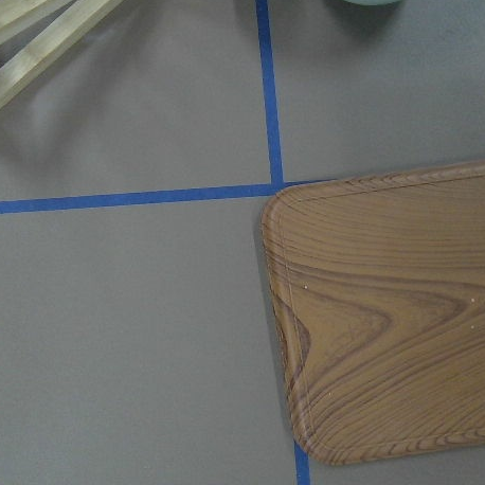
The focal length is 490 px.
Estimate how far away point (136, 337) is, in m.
0.395
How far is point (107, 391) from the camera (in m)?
0.390
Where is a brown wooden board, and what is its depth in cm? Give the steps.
Location: (398, 272)
Endpoints: (393, 175), (430, 450)
Apparent size = √((430 - 393)² + (450 - 175)²) = 277 px
Physical size ≈ 21.3 cm
Depth = focal length · physical size / apparent size = 490 · 21.3 / 277 = 37.7 cm
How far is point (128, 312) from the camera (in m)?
0.397
